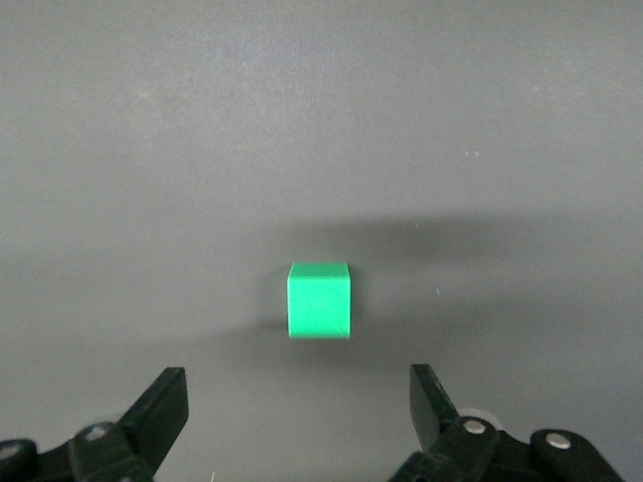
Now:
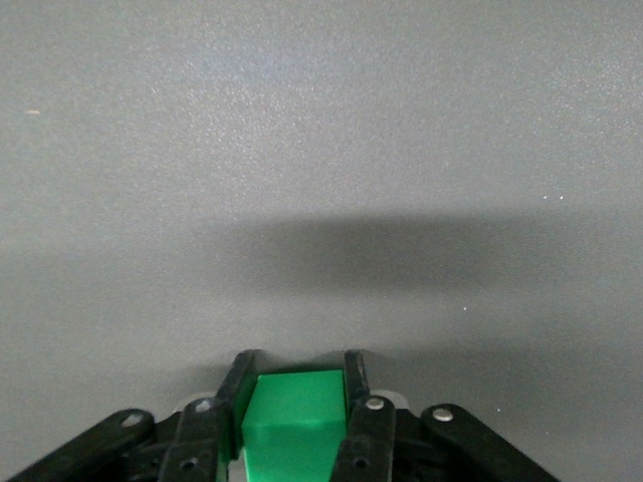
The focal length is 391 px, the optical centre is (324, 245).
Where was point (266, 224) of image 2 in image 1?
[292, 169]
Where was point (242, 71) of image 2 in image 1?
[279, 73]
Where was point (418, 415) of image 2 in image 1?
on the gripper
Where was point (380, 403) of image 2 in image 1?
on the gripper
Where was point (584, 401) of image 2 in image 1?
[490, 284]
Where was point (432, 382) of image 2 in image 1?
[395, 271]
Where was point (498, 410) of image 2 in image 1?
[437, 290]
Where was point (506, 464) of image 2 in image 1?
on the gripper
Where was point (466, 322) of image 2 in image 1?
[416, 233]
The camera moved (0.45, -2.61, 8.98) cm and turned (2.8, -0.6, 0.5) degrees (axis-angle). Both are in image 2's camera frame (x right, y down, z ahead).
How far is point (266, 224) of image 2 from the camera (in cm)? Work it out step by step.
Same point in image 1: (292, 169)
Lens distortion: small
Corrected for the turn = (292, 169) rotated by (-2.8, 0.6, -0.5) degrees = (296, 189)
Shift in y = 189 - 224 = -35 px
Pixels from centre = 189 - 245 = -56 px
Depth = (focal length * move down - pixels from centre * move ahead) / shift = (391 * (-2.61) - (-56) * 8.98) / (-35) = (-1020.51 - (-502.88)) / (-35) = -517.63 / (-35) = 14.8 cm
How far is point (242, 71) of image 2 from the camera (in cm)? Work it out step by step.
Same point in image 1: (279, 73)
Lens distortion: small
Corrected for the turn = (279, 73) rotated by (-2.8, 0.6, -0.5) degrees = (283, 96)
Shift in x = 283 - 242 = 41 px
Pixels from centre = 283 - 324 = -41 px
Depth = (focal length * move right - pixels from centre * move ahead) / shift = (391 * 0.45 - (-41) * 8.98) / 41 = (175.95 - (-368.18)) / 41 = 544.13 / 41 = 13.3 cm
